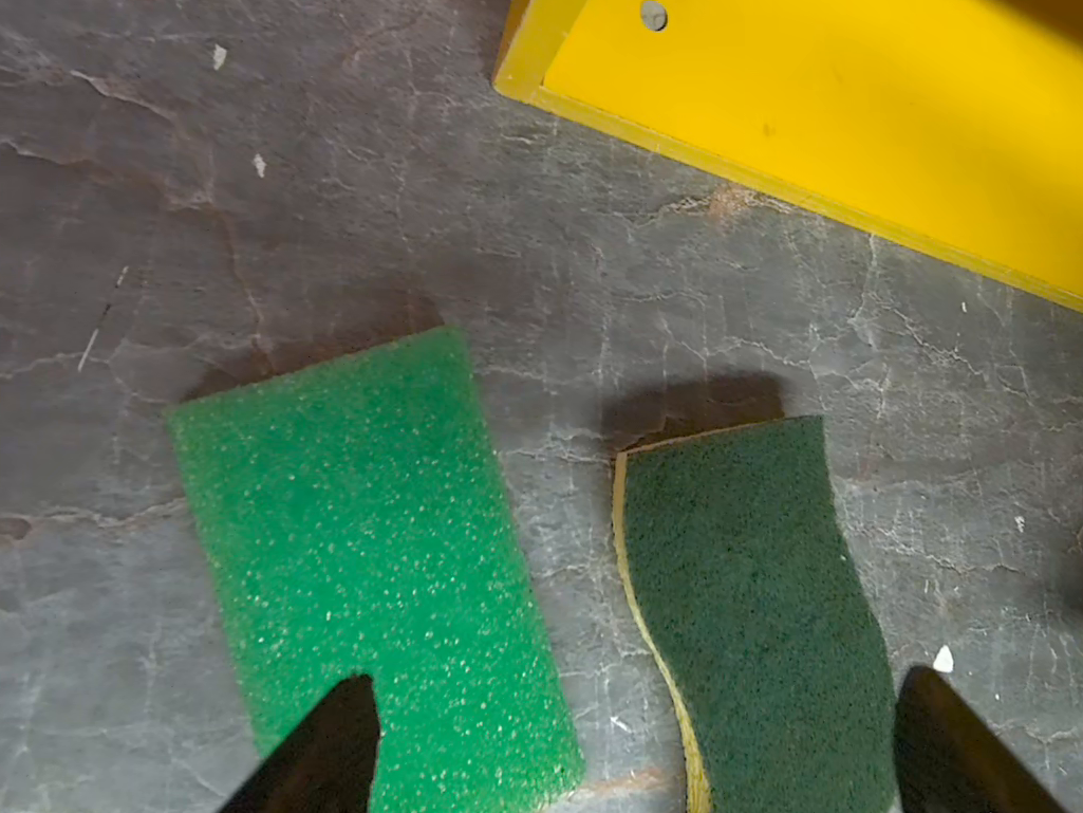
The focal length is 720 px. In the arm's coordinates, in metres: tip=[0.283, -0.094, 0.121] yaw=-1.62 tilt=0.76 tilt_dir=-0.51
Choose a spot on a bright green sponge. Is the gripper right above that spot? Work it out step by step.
Bright green sponge: pixel (376, 588)
Spot straight below the gripper: (493, 590)
Gap right in the image ≈ -0.028 m
Gap up in the image ≈ 0.003 m
Image right, in the arm's axes = (cos(yaw), sin(yaw)) = (cos(-1.62), sin(-1.62)) = (-0.049, -0.999)
Image up, in the arm's axes = (-sin(yaw), cos(yaw)) = (0.999, -0.049)
Move = gap right * image right + gap up * image up = -0.028 * (-0.049, -0.999) + 0.003 * (0.999, -0.049) = (0.004, 0.028) m
New position = tip + move = (0.283, -0.094) + (0.004, 0.028) = (0.287, -0.066) m
Length of the move = sqrt(0.004^2 + 0.028^2) = 0.028 m
Lined up (within 0.02 m)? 0.028 >= 0.02, so no
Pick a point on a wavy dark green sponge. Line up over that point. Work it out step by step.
Wavy dark green sponge: pixel (760, 642)
Spot straight below the gripper: (493, 590)
Gap right in the image ≈ 0.073 m
Gap up in the image ≈ -0.016 m
Image right, in the arm's axes = (cos(yaw), sin(yaw)) = (cos(-1.62), sin(-1.62)) = (-0.049, -0.999)
Image up, in the arm's axes = (-sin(yaw), cos(yaw)) = (0.999, -0.049)
Move = gap right * image right + gap up * image up = 0.073 * (-0.049, -0.999) + (-0.016) * (0.999, -0.049) = (-0.020, -0.072) m
New position = tip + move = (0.283, -0.094) + (-0.020, -0.072) = (0.263, -0.166) m
Length of the move = sqrt((-0.020)^2 + (-0.072)^2) = 0.075 m
Lined up already (within 0.02 m)? 0.075 >= 0.02, so no
